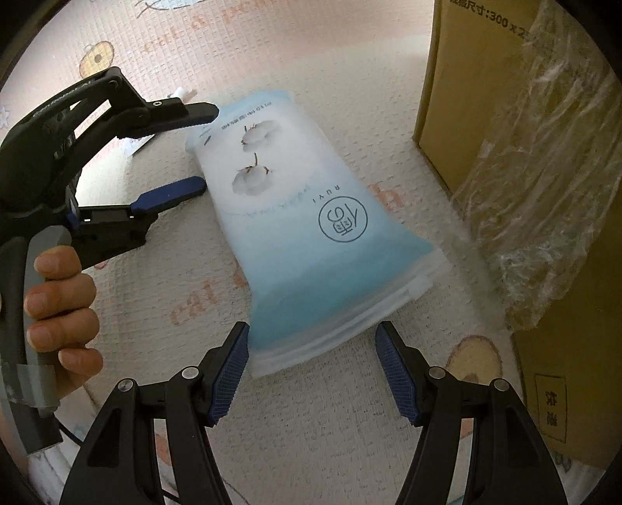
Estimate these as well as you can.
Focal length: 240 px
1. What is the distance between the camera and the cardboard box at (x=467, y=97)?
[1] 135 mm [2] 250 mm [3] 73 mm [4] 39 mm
3
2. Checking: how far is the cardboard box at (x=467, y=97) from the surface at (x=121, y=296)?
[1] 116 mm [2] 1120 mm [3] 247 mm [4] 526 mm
3
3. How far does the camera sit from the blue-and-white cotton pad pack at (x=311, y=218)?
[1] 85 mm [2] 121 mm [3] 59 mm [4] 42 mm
2
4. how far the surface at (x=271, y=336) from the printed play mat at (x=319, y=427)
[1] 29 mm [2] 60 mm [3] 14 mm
2
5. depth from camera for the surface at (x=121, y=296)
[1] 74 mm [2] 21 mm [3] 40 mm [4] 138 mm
4
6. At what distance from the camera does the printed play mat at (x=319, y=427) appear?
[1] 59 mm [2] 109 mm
2
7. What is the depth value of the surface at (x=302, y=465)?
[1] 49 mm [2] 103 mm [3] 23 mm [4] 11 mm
2
